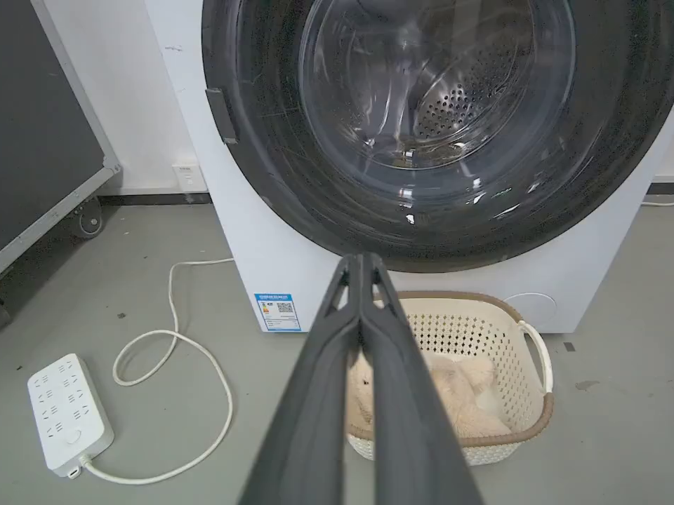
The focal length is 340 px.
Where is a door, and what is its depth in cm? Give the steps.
Location: (626, 140)
Opposite edges: (220, 136), (656, 136)
Size in pixels = 656 - 220 = 436 px
Real size: about 48.5 cm
Depth = focal length * real size / size in pixels = 340 * 48.5 / 436 = 37.8 cm
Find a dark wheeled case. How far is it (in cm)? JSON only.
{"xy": [0, 140], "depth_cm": 74.0}
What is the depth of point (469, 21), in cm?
38.2
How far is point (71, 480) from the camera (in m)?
0.528
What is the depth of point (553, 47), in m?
0.372
